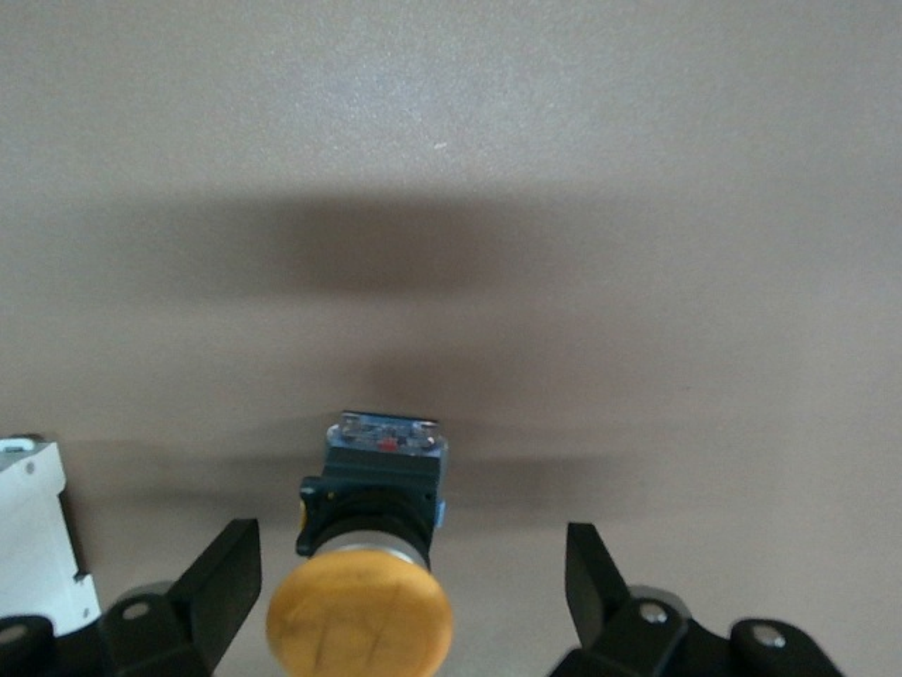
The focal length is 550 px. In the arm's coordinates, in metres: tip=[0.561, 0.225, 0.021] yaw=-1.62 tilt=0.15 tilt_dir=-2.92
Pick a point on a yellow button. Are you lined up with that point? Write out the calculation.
Yellow button: at (355, 612)
Where the gripper would land: (419, 493)
Error right in the picture: about -0.011 m
Error up in the picture: about 0.018 m (measured in the arm's xy plane; from this camera angle, the point appears below the landing spot)
Picture right, in the arm's axes = (cos(yaw), sin(yaw)) = (cos(-1.62), sin(-1.62)) = (-0.049, -0.999)
Picture up, in the arm's axes = (-sin(yaw), cos(yaw)) = (0.999, -0.049)
Move = error right * picture right + error up * picture up = -0.011 * (-0.049, -0.999) + 0.018 * (0.999, -0.049) = (0.019, 0.010) m
Goal = tip + move = (0.561, 0.225) + (0.019, 0.010) = (0.580, 0.235) m
Distance to move = sqrt(0.019^2 + 0.010^2) = 0.021 m
Lined up (within 0.02 m)? 0.021 >= 0.02, so no
